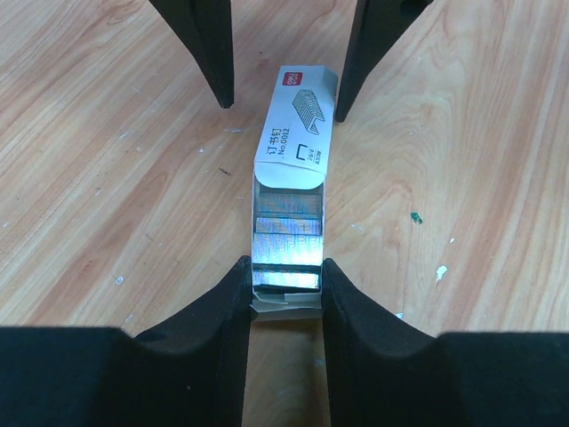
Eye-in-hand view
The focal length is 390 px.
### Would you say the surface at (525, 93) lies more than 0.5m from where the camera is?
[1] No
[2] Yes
[1] No

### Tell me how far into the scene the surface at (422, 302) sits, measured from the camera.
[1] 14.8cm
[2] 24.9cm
[1] 14.8cm

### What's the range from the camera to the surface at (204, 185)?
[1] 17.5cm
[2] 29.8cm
[1] 17.5cm

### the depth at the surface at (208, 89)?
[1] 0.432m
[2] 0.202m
[2] 0.202m

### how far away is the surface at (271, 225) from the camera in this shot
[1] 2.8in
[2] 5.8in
[2] 5.8in

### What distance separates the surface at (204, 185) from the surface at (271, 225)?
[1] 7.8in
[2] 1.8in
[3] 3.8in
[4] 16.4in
[2] 1.8in

